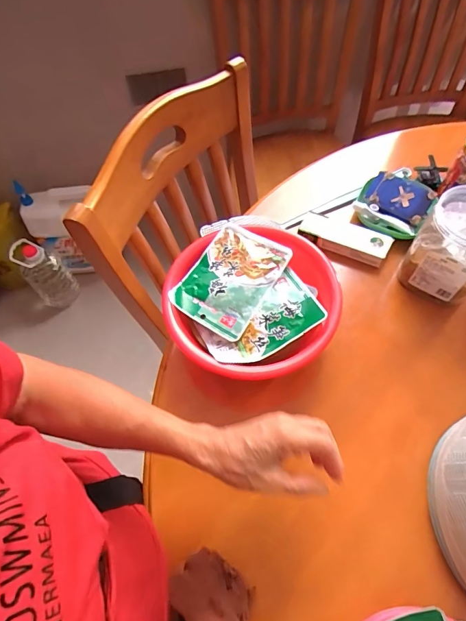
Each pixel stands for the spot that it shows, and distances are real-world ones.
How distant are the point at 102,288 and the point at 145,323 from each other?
901 millimetres

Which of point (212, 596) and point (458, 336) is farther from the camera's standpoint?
point (458, 336)

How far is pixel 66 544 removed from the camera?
0.872 ft

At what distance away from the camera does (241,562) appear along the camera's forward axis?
1.410 ft

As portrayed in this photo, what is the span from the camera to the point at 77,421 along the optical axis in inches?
13.91

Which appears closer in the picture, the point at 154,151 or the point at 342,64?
the point at 154,151

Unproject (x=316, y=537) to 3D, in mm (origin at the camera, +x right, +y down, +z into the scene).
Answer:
(94, 255, 432)

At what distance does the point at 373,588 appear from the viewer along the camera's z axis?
1.312ft

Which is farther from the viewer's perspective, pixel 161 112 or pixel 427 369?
pixel 161 112

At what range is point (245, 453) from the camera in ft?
1.102

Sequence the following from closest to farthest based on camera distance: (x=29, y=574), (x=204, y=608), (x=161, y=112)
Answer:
(x=29, y=574)
(x=204, y=608)
(x=161, y=112)

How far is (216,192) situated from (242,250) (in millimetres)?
535

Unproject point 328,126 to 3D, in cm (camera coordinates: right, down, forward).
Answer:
(32.8, -62.9, 132.2)

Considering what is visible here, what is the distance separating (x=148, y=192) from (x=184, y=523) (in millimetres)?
475

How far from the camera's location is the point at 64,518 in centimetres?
27.4

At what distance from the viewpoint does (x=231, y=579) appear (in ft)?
1.312

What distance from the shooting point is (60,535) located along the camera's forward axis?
265 millimetres

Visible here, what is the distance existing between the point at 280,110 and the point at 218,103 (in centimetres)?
65.6

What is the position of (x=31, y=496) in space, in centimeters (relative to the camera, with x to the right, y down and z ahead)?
(-13.4, 12.3, 25.9)

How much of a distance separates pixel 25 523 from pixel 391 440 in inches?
16.25

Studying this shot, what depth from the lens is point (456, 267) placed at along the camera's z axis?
19.71 inches

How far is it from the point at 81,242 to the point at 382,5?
3.626 feet

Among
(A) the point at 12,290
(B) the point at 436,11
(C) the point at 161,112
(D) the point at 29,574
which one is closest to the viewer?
(D) the point at 29,574
